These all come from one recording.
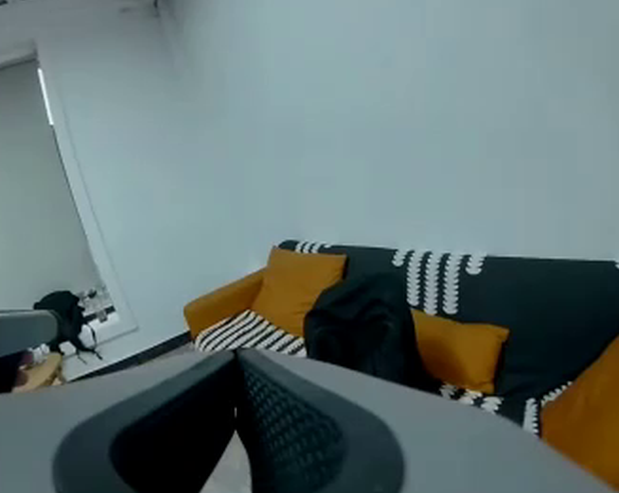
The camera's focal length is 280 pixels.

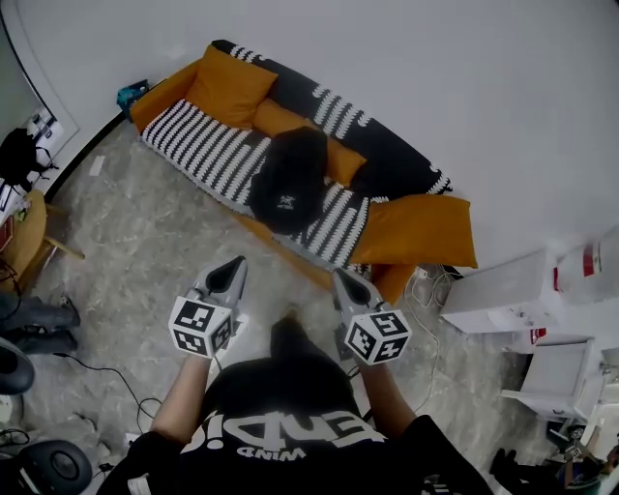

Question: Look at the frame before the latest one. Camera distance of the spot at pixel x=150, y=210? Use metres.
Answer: I'd say 1.64 m.

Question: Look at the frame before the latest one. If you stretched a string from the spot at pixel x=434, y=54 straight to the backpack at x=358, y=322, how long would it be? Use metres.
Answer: My estimate is 0.68 m.

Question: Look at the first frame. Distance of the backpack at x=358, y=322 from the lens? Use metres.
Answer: I'd say 0.59 m.

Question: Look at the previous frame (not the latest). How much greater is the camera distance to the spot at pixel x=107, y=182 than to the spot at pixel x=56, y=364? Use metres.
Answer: The spot at pixel x=107, y=182 sits 0.39 m further back.

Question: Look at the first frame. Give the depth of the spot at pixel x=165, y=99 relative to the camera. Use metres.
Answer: It's roughly 1.62 m from the lens.

